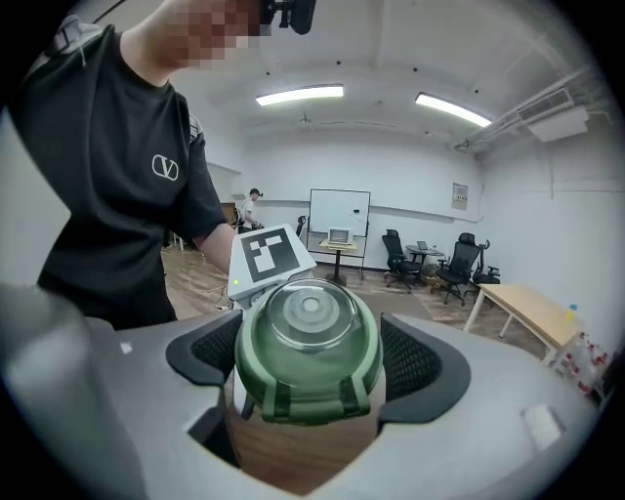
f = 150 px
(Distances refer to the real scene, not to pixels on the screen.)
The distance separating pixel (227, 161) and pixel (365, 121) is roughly 3.07 meters.
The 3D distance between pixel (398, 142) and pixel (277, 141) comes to 2.82 meters.
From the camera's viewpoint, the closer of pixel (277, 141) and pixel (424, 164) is pixel (424, 164).
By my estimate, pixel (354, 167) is 2.93 meters from the camera.
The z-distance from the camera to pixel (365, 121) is 2.36 meters.
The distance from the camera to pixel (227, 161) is 2.80 meters.
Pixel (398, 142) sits 2.57 meters from the camera.
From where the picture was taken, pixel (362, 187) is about 2.98 meters away.
